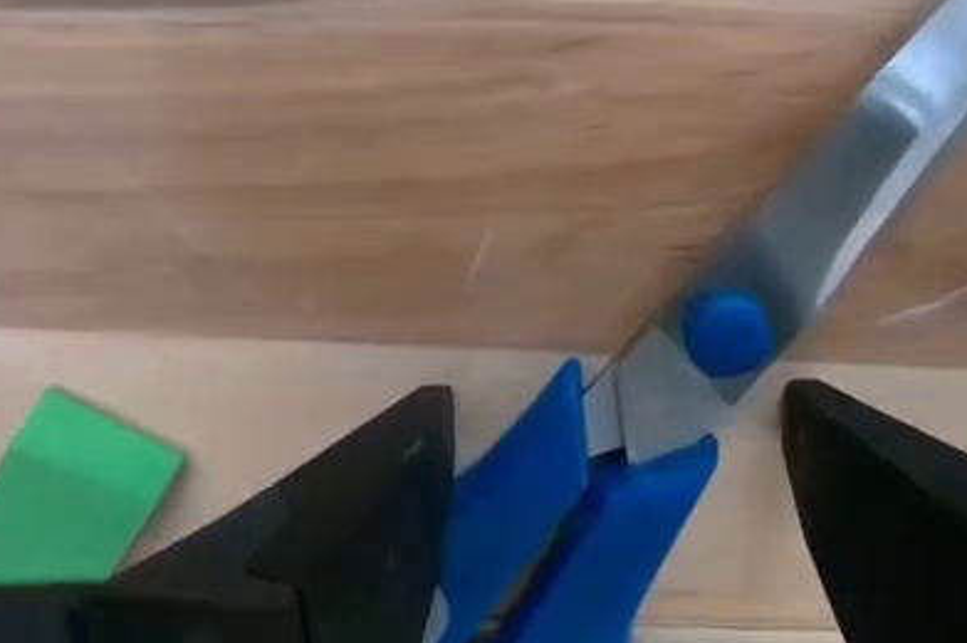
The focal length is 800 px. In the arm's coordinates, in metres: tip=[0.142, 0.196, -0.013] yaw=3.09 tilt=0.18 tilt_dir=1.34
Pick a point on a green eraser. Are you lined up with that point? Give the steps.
Green eraser: at (85, 473)
Where the gripper would land: (632, 411)
Offset right in the picture ≈ -0.079 m
Offset up in the picture ≈ -0.013 m
Picture right, in the arm's axes = (cos(yaw), sin(yaw)) = (cos(3.09), sin(3.09)) = (-0.999, 0.052)
Picture up, in the arm's axes = (-sin(yaw), cos(yaw)) = (-0.052, -0.999)
Move = offset right × picture right + offset up × picture up = -0.079 × (-0.999, 0.052) + (-0.013) × (-0.052, -0.999) = (0.080, 0.009) m
Target = tip + move = (0.142, 0.196) + (0.080, 0.009) = (0.222, 0.205) m
Length of the move = √(0.080² + 0.009²) = 0.081 m
Lined up (within 0.02 m)? 0.081 ≥ 0.02, so no
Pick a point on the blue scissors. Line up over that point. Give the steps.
Blue scissors: at (575, 500)
Where the gripper would land: (632, 411)
Offset right in the picture ≈ -0.007 m
Offset up in the picture ≈ -0.012 m
Picture right, in the arm's axes = (cos(yaw), sin(yaw)) = (cos(3.09), sin(3.09)) = (-0.999, 0.052)
Picture up, in the arm's axes = (-sin(yaw), cos(yaw)) = (-0.052, -0.999)
Move = offset right × picture right + offset up × picture up = -0.007 × (-0.999, 0.052) + (-0.012) × (-0.052, -0.999) = (0.008, 0.012) m
Target = tip + move = (0.142, 0.196) + (0.008, 0.012) = (0.150, 0.208) m
Length of the move = √(0.008² + 0.012²) = 0.014 m
Lined up before the move (within 0.02 m)? 0.014 < 0.02, so yes
